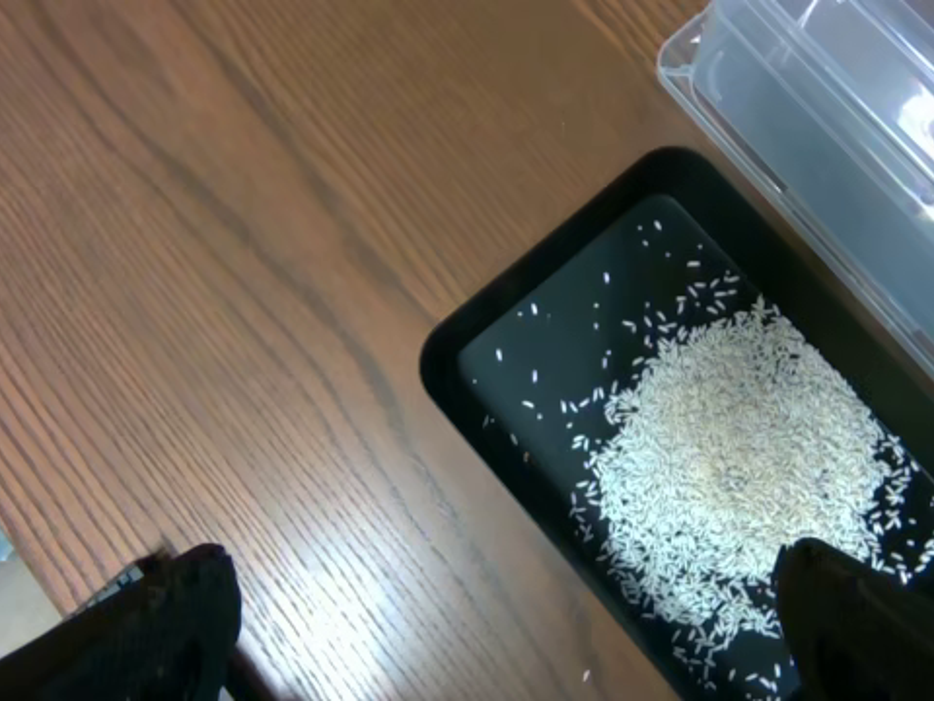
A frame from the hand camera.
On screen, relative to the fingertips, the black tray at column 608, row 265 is higher.
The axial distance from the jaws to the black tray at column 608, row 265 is 11 inches.
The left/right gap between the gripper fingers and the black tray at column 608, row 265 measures 2 inches to the right.
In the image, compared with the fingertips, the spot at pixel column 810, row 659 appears lower.
